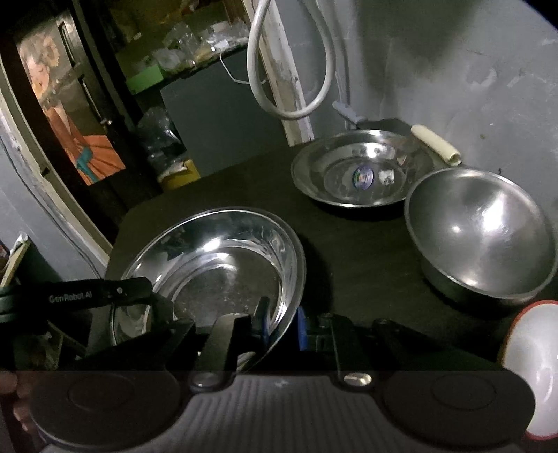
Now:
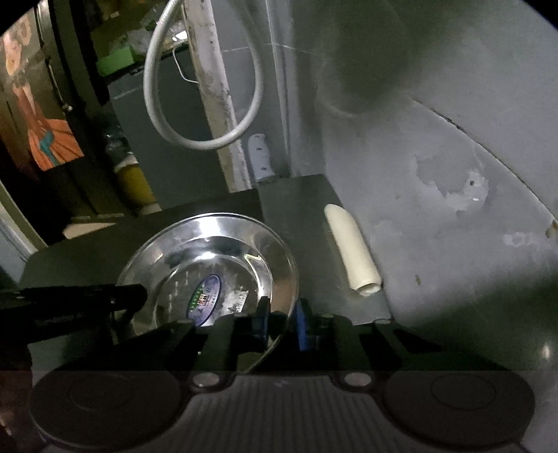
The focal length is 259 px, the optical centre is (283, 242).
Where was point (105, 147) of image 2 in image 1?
[147, 158]
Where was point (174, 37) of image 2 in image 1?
[213, 47]
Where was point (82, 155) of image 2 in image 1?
[124, 168]
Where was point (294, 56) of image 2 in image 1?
[359, 43]
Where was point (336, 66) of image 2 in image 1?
[404, 42]
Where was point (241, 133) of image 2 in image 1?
[317, 106]
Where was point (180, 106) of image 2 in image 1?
[231, 105]
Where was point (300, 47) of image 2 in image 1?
[366, 36]
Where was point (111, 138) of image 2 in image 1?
[151, 149]
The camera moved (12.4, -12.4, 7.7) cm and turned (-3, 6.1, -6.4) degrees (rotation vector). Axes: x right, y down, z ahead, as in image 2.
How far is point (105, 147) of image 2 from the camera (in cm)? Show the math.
In image 1: (147, 158)
Lens distortion: too large to triangulate
Depth by eye ≈ 114.3 cm
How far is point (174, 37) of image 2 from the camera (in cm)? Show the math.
In image 1: (213, 47)
Lens distortion: too large to triangulate
Depth by eye ≈ 67.5 cm
